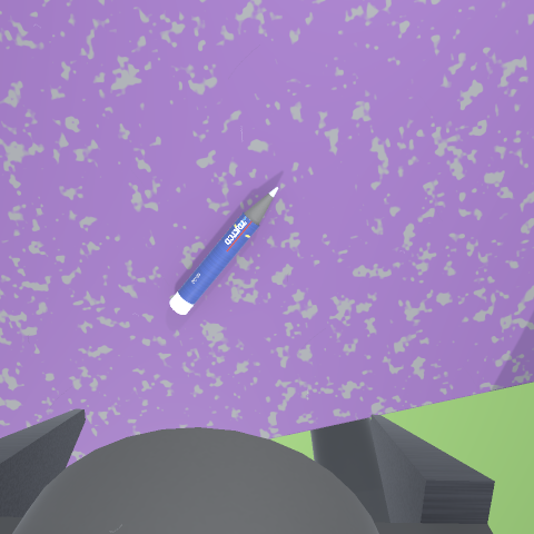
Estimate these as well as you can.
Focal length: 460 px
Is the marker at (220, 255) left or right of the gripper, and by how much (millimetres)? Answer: Should be 21 mm to the left.
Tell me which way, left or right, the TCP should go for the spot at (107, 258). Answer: The spot at (107, 258)? left.
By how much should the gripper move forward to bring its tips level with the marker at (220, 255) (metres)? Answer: 0.179 m more.
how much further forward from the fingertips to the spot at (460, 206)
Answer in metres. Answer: It's 0.192 m.
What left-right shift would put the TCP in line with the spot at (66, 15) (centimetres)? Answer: Should be 11.1 cm to the left.
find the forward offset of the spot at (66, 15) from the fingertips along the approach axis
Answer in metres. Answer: 0.195 m forward.
